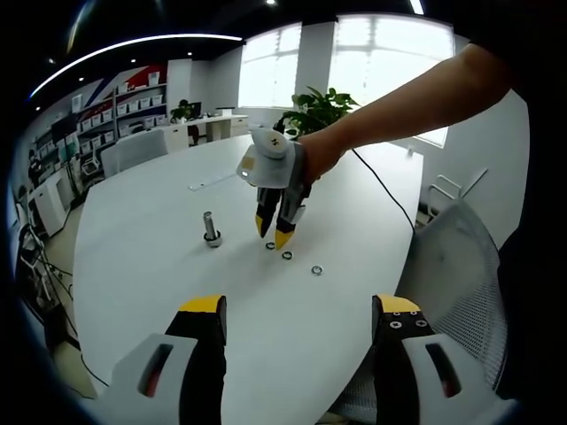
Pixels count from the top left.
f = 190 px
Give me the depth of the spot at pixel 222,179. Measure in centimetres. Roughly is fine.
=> ~58 centimetres.
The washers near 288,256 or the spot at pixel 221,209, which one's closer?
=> The washers near 288,256.
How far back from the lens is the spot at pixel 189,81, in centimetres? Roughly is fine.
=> ~318 centimetres.
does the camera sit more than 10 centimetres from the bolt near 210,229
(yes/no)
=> Yes.
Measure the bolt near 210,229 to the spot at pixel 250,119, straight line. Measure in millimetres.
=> ~3864 millimetres.
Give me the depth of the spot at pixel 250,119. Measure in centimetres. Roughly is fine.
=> ~348 centimetres.
